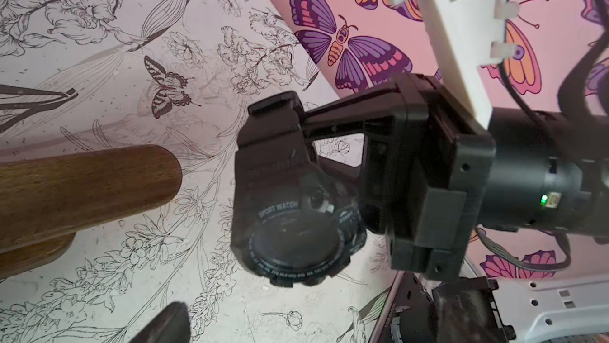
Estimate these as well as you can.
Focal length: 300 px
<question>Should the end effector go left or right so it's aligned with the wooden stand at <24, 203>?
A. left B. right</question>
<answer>A. left</answer>
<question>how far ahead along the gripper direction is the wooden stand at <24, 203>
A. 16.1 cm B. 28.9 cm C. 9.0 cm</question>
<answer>C. 9.0 cm</answer>
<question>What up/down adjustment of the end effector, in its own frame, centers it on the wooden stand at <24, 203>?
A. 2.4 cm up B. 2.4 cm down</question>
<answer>B. 2.4 cm down</answer>
